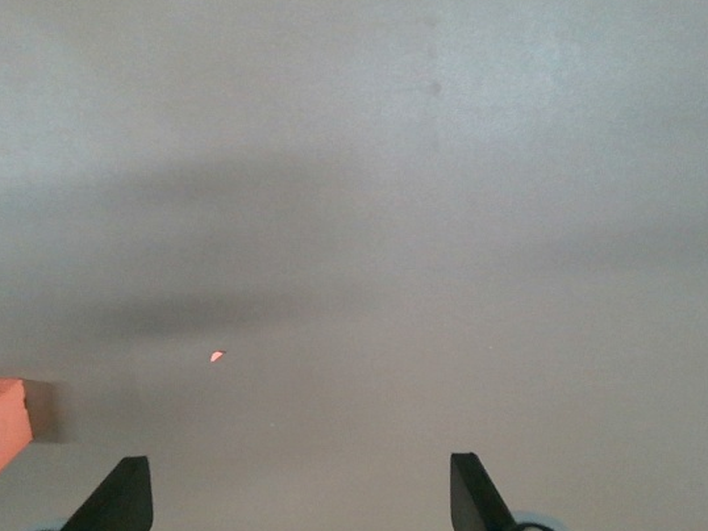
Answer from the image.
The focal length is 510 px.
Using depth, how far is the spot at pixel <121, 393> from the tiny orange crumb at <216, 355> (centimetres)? 9.8
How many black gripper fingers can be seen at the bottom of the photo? There are two black gripper fingers.
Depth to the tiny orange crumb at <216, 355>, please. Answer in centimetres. 44.6
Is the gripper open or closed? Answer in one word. Open
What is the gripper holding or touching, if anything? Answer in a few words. Nothing at all
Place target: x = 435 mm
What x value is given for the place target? The place target's x value is 435 mm.
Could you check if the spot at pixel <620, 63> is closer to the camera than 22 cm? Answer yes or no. No
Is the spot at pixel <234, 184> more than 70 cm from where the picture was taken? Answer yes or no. No
